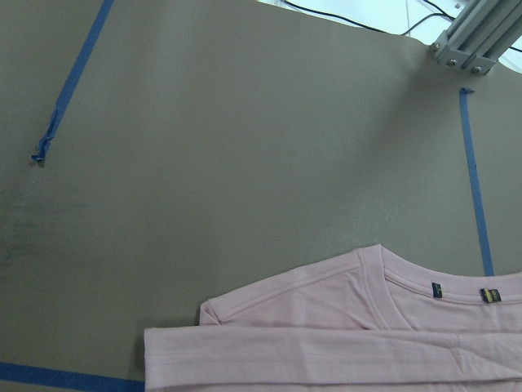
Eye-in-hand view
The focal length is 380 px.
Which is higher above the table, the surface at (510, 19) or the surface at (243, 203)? The surface at (510, 19)
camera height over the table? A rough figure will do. About 288 mm
